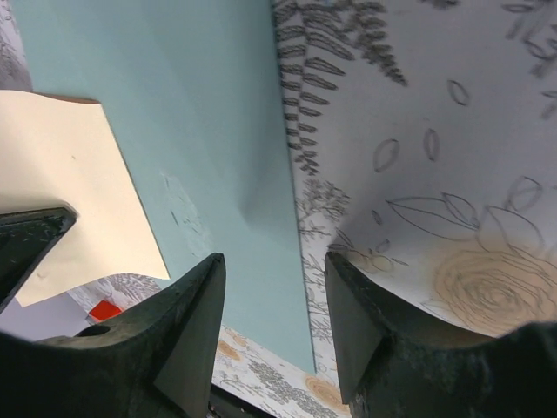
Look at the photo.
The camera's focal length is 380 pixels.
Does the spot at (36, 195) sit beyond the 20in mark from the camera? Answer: No
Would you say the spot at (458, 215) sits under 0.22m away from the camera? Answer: Yes
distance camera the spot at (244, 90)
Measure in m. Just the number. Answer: 0.120
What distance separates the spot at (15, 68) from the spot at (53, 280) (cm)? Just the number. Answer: 13.3
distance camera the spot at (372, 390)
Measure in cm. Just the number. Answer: 7.6
